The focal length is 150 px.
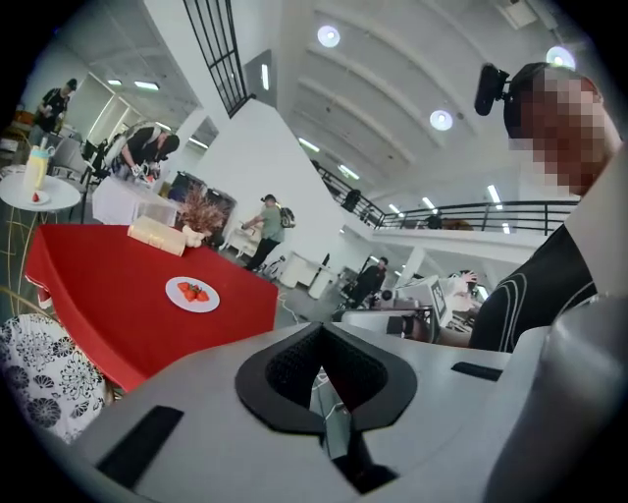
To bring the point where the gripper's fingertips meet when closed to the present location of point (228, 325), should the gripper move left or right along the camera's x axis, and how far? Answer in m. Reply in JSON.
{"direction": "left", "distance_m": 0.239}

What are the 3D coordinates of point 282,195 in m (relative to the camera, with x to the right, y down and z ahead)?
(-0.805, -1.236, 3.171)

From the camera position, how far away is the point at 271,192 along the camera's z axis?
3.096 meters

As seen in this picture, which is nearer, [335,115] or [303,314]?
[303,314]

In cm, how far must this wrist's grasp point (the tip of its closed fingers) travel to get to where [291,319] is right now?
205.3

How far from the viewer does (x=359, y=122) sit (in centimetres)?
408.8

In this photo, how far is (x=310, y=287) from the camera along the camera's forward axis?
349.5 centimetres

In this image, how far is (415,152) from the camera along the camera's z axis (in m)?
4.159

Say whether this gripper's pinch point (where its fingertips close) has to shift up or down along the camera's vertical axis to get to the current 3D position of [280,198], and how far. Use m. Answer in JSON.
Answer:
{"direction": "up", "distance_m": 1.197}

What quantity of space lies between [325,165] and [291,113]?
8.295 feet

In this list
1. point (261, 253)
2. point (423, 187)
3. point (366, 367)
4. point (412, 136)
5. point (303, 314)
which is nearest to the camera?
point (366, 367)

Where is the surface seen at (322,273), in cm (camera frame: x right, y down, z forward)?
(10.3, 56.0, 349.1)

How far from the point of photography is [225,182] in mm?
2791

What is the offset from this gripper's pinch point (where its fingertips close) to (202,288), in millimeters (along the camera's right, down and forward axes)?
(-357, 63, 267)

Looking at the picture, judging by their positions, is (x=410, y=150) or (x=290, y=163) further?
(x=410, y=150)

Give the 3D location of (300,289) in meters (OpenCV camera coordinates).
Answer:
(-0.411, 0.939, 3.464)

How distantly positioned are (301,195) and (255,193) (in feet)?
3.403

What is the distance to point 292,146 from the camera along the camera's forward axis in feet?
10.148

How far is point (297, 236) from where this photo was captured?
3.372 metres

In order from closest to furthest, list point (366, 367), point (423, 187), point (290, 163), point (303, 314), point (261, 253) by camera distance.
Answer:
point (366, 367)
point (303, 314)
point (261, 253)
point (290, 163)
point (423, 187)

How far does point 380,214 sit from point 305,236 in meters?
3.664

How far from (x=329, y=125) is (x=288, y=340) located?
6.594 metres

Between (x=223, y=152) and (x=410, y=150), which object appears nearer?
(x=223, y=152)

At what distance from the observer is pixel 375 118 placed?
12.229 ft

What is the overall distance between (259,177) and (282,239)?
1.579m

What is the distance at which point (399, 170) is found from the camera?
5219 mm

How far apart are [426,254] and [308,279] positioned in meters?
3.176
